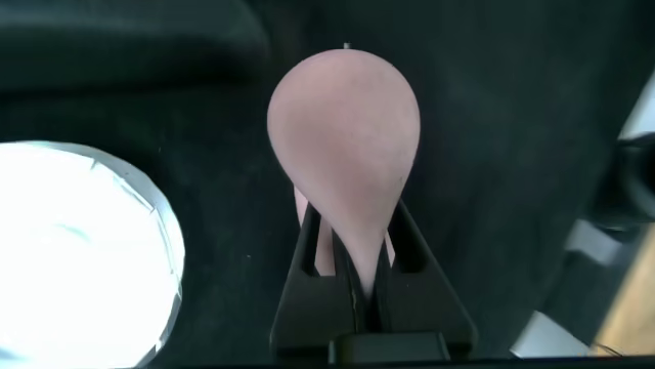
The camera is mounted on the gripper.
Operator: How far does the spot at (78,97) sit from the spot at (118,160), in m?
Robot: 0.03
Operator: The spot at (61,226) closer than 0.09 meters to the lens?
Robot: nope
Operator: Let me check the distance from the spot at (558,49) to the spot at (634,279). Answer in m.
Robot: 0.28
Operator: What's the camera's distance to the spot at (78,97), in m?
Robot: 0.14
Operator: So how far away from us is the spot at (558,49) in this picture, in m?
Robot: 0.27
